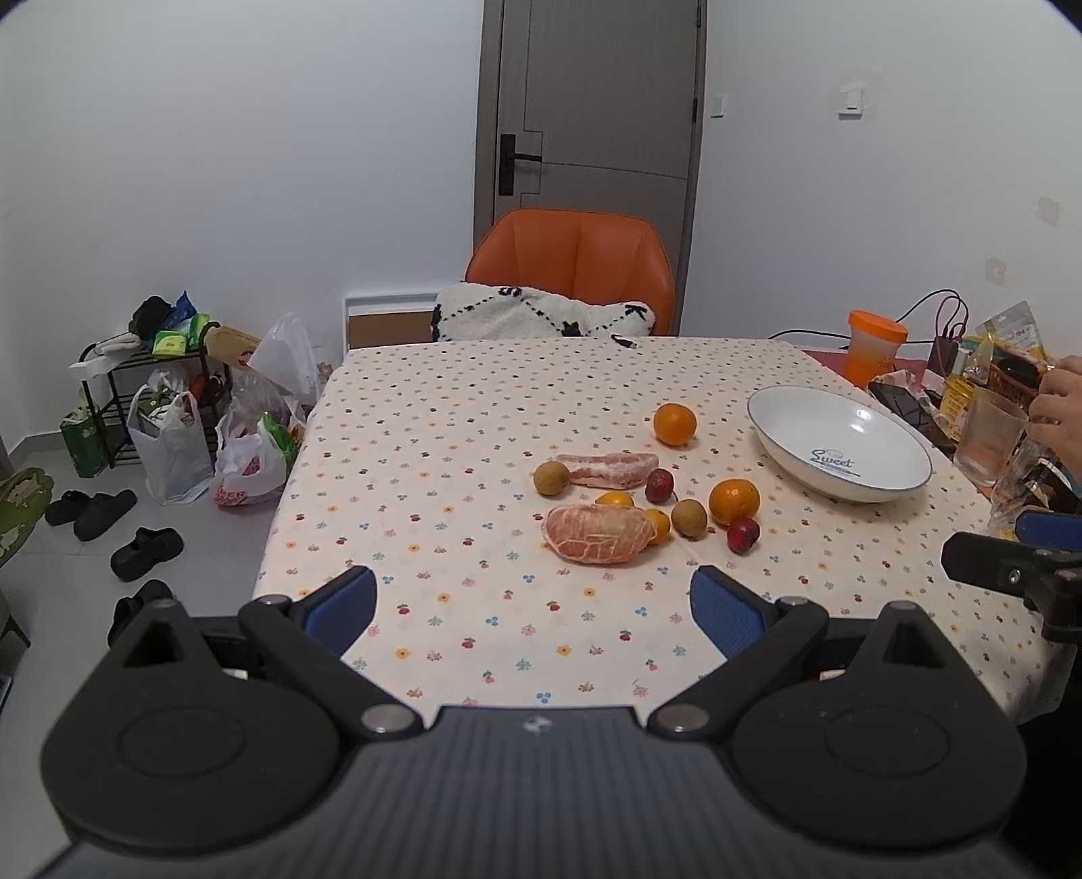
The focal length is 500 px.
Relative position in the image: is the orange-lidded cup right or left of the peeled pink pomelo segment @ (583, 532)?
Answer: right
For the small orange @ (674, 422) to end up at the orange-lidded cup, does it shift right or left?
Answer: right
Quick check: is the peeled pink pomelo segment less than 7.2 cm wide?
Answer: Yes
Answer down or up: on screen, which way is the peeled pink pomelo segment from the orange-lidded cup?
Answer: down
